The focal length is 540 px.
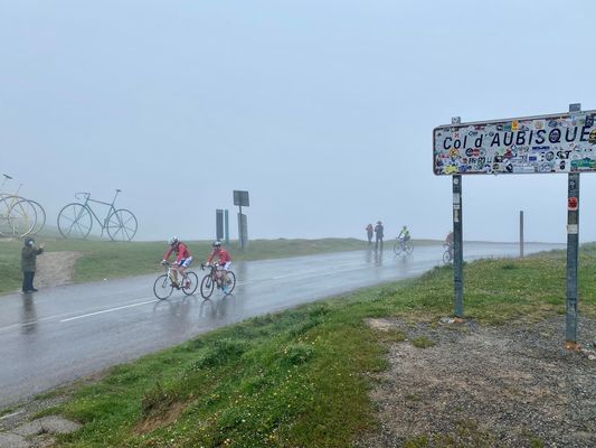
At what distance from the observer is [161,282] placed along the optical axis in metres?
16.9

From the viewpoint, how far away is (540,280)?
11.2 m

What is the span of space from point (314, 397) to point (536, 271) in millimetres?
9813

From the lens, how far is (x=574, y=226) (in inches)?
238

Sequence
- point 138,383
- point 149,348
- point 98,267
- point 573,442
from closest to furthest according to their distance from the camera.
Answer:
1. point 573,442
2. point 138,383
3. point 149,348
4. point 98,267

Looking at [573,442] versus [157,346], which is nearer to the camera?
[573,442]

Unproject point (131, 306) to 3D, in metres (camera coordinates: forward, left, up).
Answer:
(14.74, 4.60, -2.27)

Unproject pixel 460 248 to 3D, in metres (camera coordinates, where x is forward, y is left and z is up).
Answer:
(7.43, -2.22, -0.33)

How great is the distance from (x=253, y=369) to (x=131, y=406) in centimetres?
188

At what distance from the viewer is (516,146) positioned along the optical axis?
6.54 metres

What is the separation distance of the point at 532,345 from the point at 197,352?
569cm

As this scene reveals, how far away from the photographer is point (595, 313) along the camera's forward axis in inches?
312

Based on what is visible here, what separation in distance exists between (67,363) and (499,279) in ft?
28.7

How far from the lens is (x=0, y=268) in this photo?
19.5 metres

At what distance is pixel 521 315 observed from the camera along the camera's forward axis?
7.71 meters

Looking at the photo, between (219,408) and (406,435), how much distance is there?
192cm

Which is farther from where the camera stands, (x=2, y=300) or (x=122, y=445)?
(x=2, y=300)

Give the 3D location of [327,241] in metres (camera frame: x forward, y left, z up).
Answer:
(40.82, -2.19, -1.32)

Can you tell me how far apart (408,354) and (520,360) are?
111 cm

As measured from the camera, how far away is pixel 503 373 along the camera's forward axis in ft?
16.9

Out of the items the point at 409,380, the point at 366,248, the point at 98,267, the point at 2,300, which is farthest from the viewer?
the point at 366,248

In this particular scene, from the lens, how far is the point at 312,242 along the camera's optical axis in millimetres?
39072

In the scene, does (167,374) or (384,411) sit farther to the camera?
(167,374)
